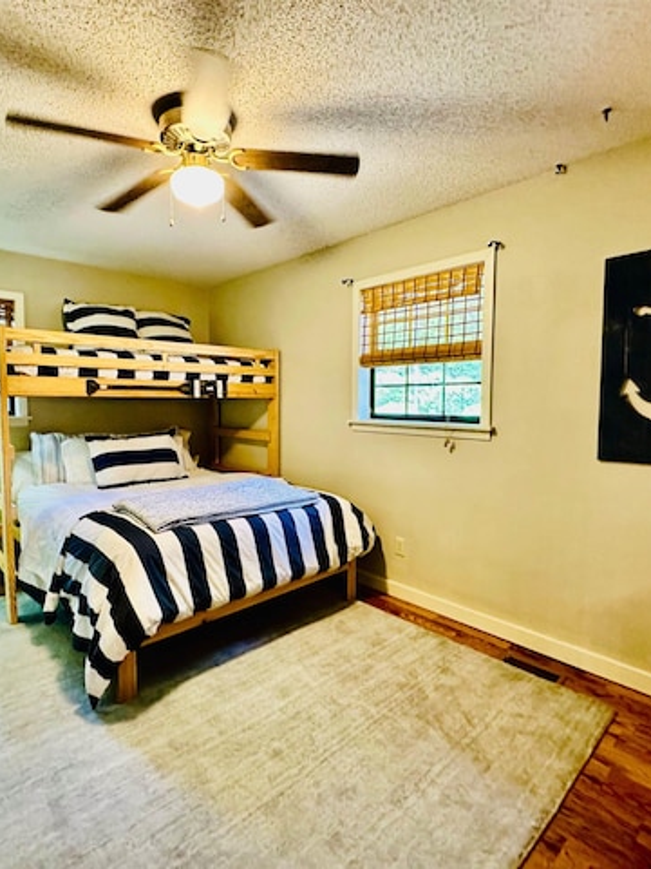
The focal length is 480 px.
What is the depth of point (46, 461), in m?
3.357
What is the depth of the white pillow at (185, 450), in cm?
388.3
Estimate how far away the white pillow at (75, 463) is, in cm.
338.1
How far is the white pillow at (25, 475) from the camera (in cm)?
327.3
